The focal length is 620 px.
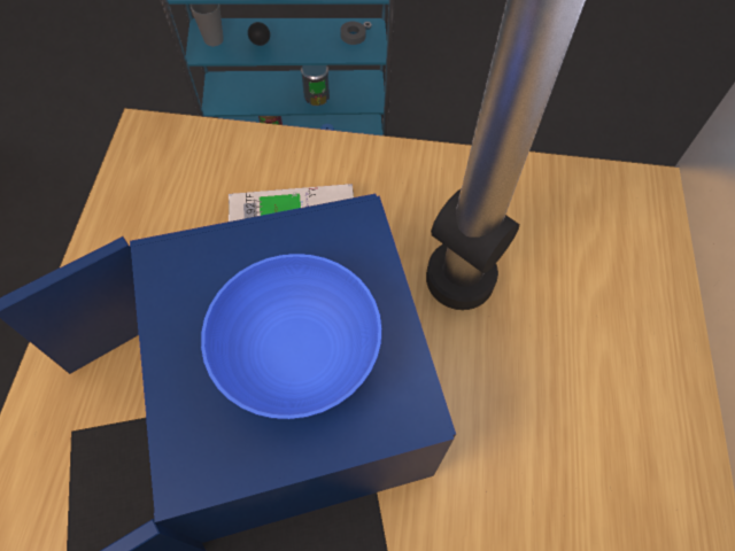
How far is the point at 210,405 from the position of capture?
59.3cm

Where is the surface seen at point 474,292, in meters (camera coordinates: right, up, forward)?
(0.145, -0.022, 0.821)

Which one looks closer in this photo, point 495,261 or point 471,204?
point 471,204

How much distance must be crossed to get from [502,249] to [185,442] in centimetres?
41.7

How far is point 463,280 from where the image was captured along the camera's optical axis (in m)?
0.810

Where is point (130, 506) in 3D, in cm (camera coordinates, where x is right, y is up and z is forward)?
(-26.9, -26.4, 72.4)

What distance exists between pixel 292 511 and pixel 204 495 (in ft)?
0.520

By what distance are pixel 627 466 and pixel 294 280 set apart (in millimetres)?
474

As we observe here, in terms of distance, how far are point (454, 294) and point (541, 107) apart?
0.335 metres

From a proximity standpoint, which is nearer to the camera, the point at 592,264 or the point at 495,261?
the point at 495,261

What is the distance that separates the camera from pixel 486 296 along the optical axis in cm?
82.8

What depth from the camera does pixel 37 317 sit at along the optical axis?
0.679 m

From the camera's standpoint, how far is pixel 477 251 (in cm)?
71.8

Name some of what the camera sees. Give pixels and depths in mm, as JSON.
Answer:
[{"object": "bowl", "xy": [291, 336], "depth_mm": 622}]

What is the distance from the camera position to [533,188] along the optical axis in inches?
37.28

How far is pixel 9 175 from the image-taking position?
188.4cm

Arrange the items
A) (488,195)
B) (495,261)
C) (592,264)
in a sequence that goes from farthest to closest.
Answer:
(592,264), (495,261), (488,195)

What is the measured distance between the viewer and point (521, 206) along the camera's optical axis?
3.055 feet
